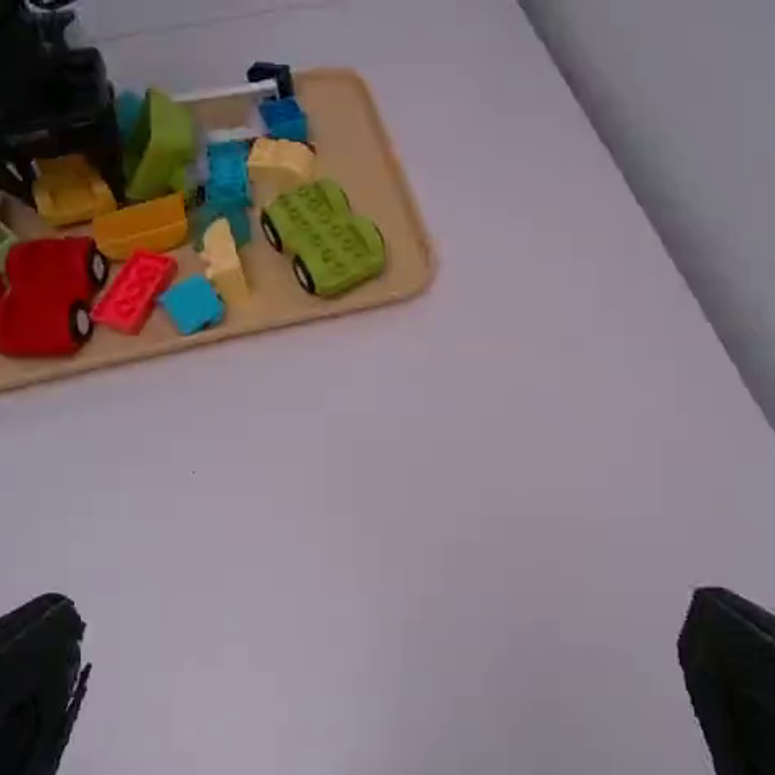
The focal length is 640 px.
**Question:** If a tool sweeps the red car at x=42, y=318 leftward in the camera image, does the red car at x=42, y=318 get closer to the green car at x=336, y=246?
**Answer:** no

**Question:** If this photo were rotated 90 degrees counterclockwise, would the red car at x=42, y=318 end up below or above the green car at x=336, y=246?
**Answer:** below

